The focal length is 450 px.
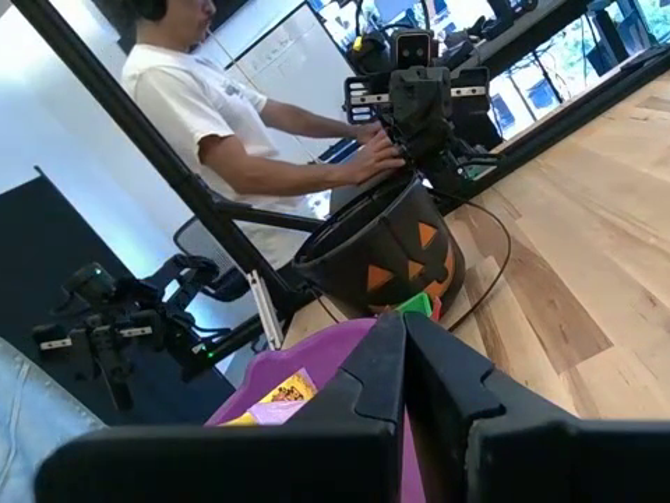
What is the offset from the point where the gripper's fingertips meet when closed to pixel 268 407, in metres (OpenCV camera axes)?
(-0.058, 0.076, 0.171)

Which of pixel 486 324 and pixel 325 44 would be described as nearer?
pixel 486 324

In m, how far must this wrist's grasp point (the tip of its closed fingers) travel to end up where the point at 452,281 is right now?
0.381

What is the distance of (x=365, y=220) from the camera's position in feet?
1.940

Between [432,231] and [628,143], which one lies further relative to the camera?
[628,143]

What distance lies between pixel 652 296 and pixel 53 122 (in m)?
3.442

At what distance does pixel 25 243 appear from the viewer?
1.994m

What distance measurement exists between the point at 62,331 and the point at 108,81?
0.403 m

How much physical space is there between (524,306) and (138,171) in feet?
10.314

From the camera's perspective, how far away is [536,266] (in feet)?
1.453

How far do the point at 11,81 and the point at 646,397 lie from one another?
3.579 m

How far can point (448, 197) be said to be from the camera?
743mm

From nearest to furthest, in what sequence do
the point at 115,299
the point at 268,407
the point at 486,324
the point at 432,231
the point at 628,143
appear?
the point at 268,407
the point at 486,324
the point at 432,231
the point at 628,143
the point at 115,299

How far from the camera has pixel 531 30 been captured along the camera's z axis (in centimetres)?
96.3

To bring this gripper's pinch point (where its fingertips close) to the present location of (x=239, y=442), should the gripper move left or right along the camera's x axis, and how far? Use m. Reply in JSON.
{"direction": "left", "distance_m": 0.026}

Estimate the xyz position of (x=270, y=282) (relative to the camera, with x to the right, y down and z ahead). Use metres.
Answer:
(-0.115, 0.056, 0.826)

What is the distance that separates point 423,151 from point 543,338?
41.4 centimetres

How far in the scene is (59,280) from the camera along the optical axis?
2.040 m

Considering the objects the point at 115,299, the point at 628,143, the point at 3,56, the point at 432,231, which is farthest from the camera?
the point at 3,56

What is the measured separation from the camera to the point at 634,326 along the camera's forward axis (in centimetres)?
30.2

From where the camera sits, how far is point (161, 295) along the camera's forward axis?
896 mm

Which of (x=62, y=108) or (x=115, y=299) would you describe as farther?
(x=62, y=108)

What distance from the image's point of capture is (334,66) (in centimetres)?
315.9

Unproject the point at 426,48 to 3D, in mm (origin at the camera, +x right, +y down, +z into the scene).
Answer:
(116, -256, 563)

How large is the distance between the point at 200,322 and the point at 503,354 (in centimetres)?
72.8

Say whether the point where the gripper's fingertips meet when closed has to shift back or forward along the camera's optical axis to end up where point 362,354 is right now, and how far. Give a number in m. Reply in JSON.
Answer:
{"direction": "back", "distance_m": 0.027}

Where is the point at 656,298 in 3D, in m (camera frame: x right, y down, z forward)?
(0.231, 0.034, 0.308)
